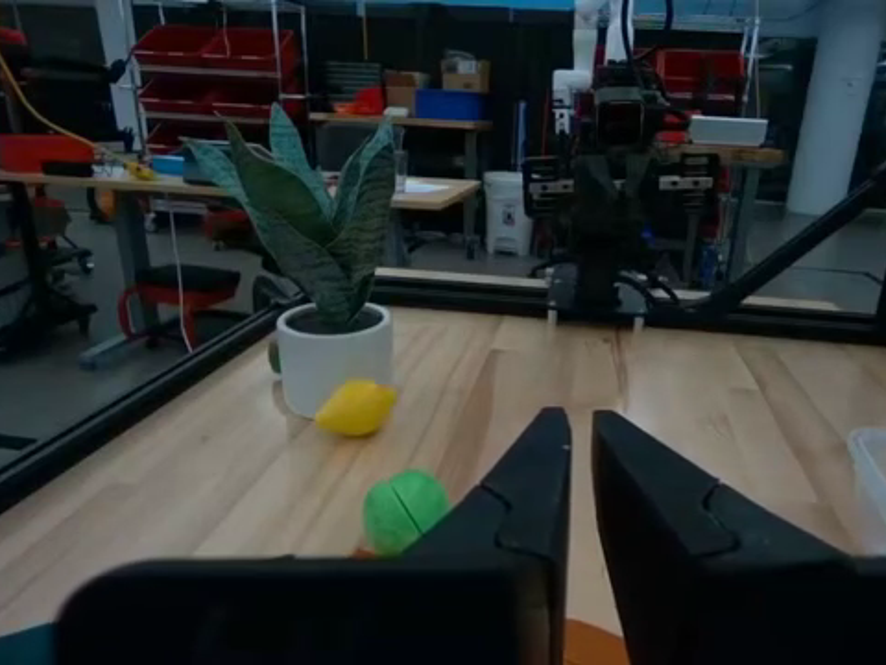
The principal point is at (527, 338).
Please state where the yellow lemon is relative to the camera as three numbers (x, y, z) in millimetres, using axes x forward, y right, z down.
(454, -127, 52)
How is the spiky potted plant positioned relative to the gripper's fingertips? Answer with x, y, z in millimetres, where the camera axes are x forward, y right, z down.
(329, -160, -104)
